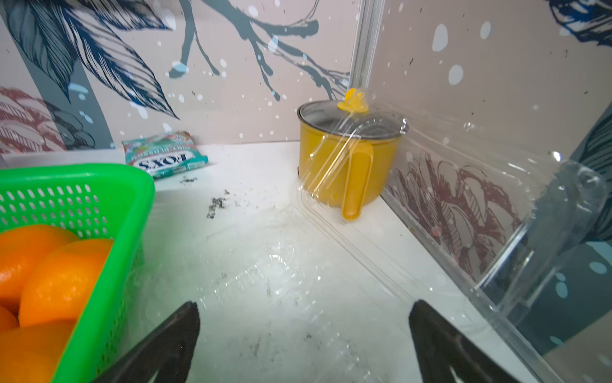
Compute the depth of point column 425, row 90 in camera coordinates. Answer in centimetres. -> 34.9 cm.
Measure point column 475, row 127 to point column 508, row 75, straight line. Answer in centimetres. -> 6.0 cm.
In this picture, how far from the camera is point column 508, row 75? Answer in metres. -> 0.234 m.
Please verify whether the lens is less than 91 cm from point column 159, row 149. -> Yes.
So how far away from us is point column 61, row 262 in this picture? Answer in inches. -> 6.4 in.
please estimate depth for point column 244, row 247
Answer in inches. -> 11.0 in.
